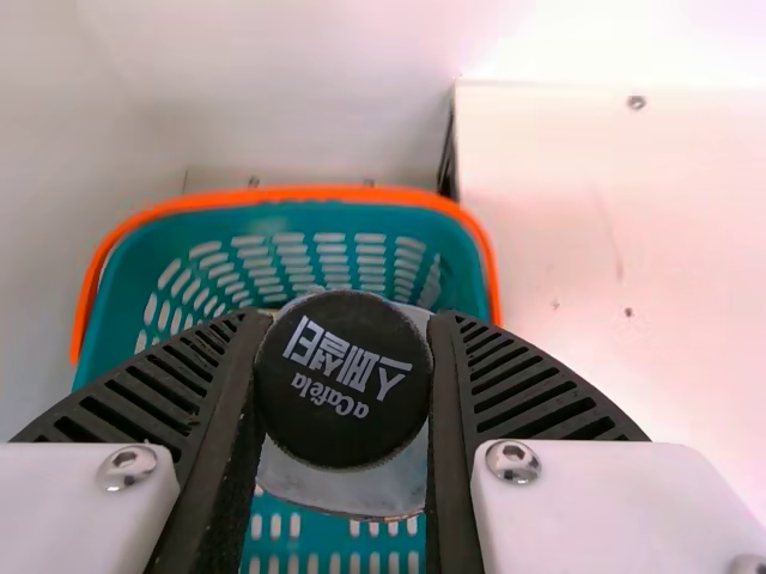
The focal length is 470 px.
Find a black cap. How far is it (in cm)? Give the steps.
Pixel: (344, 367)
Endpoints: (342, 291), (342, 468)
Size in the image = 468 - 291 = 177 px
Real size: about 3.8 cm
Distance = focal length * real size / size in the image = 470 * 3.8 / 177 = 10.1 cm
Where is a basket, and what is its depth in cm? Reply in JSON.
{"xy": [204, 256], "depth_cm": 40.0}
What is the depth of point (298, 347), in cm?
10.1
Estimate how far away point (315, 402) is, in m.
0.098
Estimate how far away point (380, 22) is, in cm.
38.5
